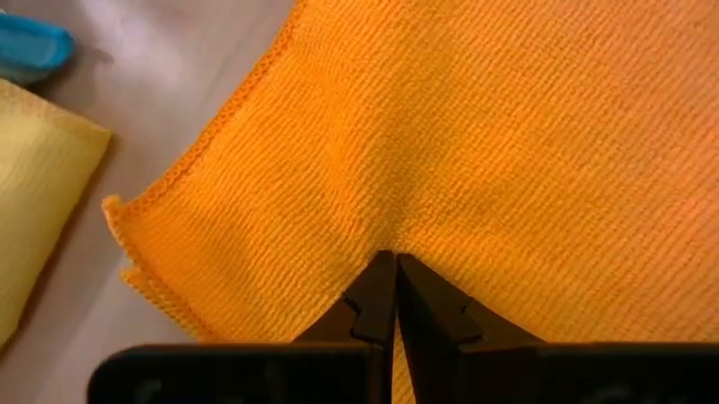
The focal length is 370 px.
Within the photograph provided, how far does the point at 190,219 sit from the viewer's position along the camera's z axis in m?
0.120

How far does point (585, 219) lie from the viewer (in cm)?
9.7

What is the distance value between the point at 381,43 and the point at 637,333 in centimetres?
10.5

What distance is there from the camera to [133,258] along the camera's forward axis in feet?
0.378

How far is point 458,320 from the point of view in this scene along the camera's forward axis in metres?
0.066

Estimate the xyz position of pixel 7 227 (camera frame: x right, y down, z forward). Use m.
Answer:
(-0.117, 0.007, 0.118)

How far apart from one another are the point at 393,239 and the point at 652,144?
0.241 feet

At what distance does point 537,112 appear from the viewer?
10.2 centimetres

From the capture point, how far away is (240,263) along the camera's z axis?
0.376ft

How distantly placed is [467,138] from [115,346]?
138 millimetres

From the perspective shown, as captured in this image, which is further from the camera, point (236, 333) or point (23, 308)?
point (23, 308)

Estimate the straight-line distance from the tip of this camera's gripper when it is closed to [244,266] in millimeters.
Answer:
47

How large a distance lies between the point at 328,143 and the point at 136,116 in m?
0.074

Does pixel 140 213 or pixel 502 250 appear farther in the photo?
pixel 140 213

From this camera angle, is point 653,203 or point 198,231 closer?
point 653,203

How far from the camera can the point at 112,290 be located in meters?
0.128

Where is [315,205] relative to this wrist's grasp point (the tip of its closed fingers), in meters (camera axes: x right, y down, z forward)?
(-0.025, -0.019, 0.003)

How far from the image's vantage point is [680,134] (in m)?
0.093

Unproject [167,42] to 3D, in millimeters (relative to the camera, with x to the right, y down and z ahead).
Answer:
(-69, -58, 128)

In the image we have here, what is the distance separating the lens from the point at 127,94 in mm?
131

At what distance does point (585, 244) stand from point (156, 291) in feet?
0.416

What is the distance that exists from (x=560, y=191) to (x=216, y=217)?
0.339 feet

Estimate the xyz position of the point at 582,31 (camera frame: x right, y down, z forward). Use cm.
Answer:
(6.1, -4.9, 10.1)

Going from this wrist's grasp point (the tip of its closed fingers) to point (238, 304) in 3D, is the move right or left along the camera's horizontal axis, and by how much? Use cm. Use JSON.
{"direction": "left", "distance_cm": 4.9}

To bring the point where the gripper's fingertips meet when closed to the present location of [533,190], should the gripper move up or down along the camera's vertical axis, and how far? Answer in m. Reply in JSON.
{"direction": "up", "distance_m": 0.023}
